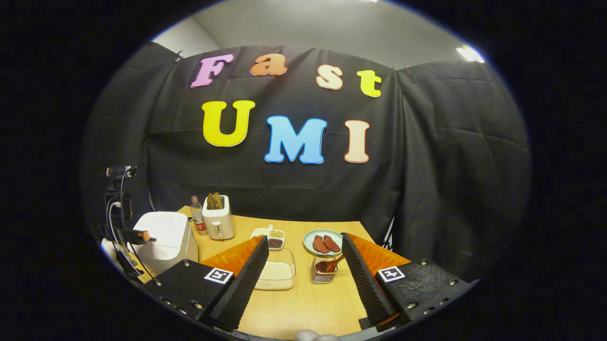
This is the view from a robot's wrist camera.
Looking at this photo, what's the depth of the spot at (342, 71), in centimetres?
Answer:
Roughly 81.5 centimetres
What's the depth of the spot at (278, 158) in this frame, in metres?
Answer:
Roughly 0.844 metres
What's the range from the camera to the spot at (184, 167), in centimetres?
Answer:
Roughly 70.6 centimetres
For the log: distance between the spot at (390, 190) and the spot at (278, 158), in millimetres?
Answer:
Roughly 774 millimetres
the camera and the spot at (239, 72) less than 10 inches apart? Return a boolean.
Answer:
False
